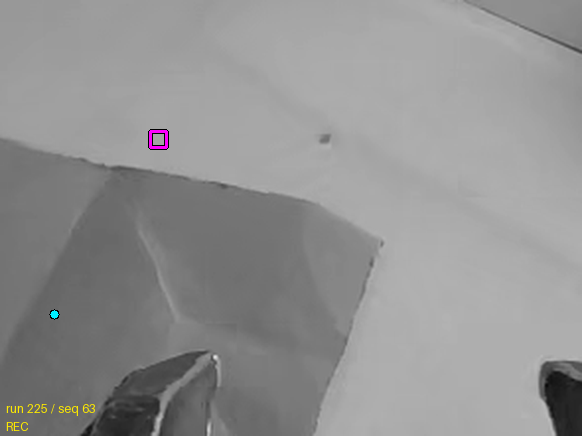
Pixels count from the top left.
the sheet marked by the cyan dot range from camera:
18.5 centimeters
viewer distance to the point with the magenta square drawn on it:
21.7 centimeters
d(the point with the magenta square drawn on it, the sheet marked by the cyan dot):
5.8 centimeters
